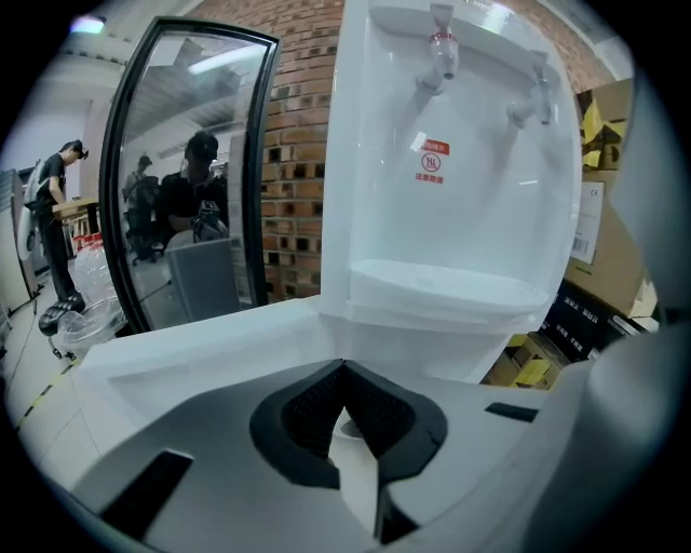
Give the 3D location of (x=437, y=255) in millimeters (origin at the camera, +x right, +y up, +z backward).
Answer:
(91, 19, -150)

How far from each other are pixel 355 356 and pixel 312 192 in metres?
0.458

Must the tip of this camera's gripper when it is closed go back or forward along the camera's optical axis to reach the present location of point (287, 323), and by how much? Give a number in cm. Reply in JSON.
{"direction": "forward", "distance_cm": 4.3}

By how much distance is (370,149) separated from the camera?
121mm

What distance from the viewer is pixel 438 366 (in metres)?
0.209

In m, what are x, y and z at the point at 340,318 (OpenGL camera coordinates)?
(-0.006, -0.045, -0.161)

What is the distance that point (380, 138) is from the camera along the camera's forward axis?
120 mm

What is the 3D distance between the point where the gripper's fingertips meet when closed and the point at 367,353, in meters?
0.128

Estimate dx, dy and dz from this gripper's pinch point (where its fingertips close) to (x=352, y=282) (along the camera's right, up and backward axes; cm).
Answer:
(-0.3, 4.6, -3.3)

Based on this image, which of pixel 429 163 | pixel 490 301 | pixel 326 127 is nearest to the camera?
pixel 490 301

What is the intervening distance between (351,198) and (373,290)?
0.248ft

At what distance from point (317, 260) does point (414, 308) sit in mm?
455

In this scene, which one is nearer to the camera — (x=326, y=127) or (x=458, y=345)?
(x=458, y=345)

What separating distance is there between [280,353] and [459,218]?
0.750 ft

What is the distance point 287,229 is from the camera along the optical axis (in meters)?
0.521

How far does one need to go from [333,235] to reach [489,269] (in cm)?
16.9

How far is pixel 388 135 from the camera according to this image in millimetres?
119

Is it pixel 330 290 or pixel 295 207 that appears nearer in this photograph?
pixel 330 290

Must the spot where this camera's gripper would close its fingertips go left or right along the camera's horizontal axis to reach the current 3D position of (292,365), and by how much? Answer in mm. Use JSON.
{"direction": "left", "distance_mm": 73}

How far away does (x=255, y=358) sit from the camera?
14.1 cm

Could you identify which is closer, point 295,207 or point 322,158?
point 322,158

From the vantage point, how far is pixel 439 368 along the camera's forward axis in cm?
21.1

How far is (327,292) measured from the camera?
154 millimetres

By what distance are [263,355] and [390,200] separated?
0.646 feet

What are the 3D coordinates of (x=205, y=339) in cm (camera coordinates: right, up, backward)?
(-12.6, -5.9, -11.4)

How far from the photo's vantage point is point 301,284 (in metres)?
0.592

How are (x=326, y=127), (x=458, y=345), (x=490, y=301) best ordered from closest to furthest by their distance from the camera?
(x=490, y=301)
(x=458, y=345)
(x=326, y=127)
